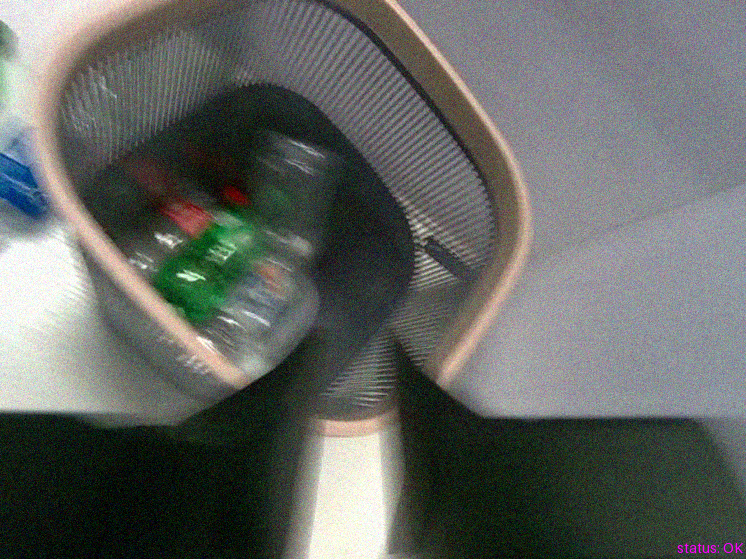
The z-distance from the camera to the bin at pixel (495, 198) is 34 cm.
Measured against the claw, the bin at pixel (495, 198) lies right.
